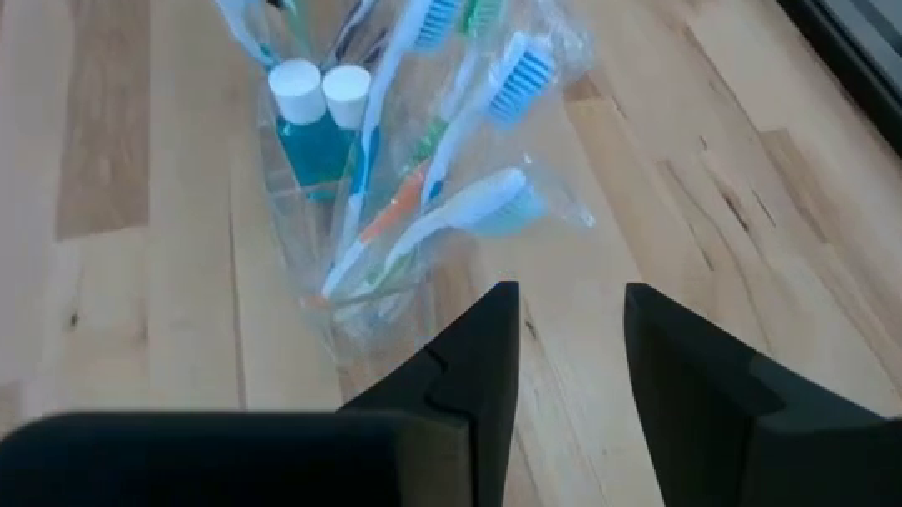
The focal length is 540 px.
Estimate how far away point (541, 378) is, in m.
0.279
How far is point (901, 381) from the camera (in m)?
0.302
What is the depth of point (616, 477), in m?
0.260
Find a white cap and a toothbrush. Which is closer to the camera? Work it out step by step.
White cap: at (345, 83), depth ≈ 24.2 cm
Toothbrush: at (523, 73), depth ≈ 15.4 cm
Compare the depths: 15.4 < 24.2
Closer: toothbrush
